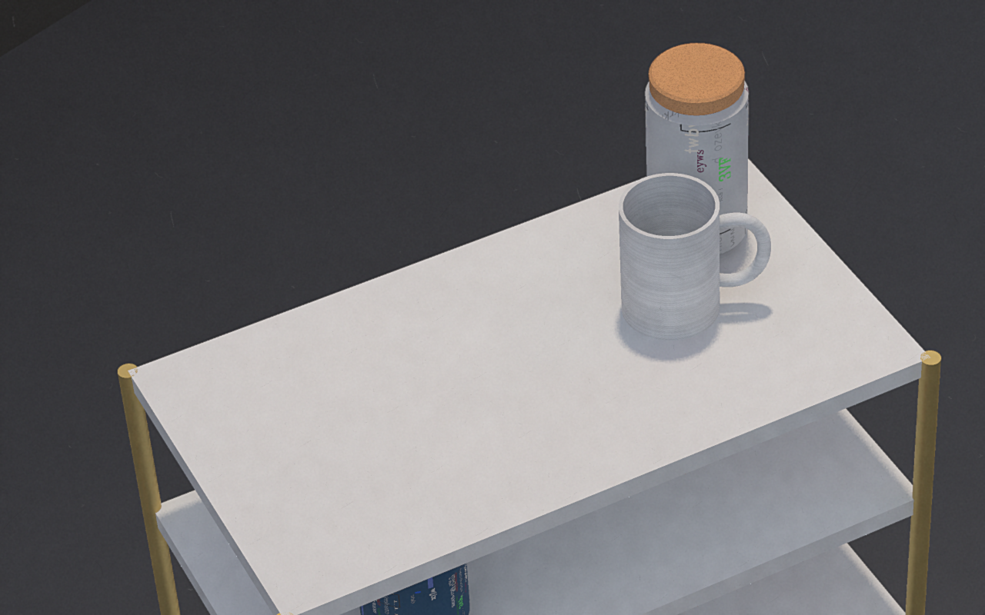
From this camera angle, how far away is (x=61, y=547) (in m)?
2.551

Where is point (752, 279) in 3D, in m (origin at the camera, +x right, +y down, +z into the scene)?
(0.186, -0.020, 2.266)

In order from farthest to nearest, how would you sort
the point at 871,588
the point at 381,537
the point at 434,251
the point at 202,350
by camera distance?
the point at 434,251 > the point at 871,588 > the point at 202,350 > the point at 381,537

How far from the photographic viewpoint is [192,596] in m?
2.505

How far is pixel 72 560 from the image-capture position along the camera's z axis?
100.02 inches

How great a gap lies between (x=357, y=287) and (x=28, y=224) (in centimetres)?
62.0

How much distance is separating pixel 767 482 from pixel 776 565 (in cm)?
7.7

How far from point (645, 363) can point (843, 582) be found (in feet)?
1.055

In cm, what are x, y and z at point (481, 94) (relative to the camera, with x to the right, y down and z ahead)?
(-1.0, -19.9, 295.4)

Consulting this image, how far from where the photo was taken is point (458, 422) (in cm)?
221.1

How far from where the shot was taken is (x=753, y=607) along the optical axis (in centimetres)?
244.6

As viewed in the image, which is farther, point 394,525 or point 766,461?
point 766,461

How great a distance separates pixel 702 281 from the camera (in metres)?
2.234

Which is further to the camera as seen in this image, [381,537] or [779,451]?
[779,451]

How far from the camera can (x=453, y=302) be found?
230.3cm

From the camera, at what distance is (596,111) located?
9.603 ft

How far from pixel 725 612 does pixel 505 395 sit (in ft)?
1.065
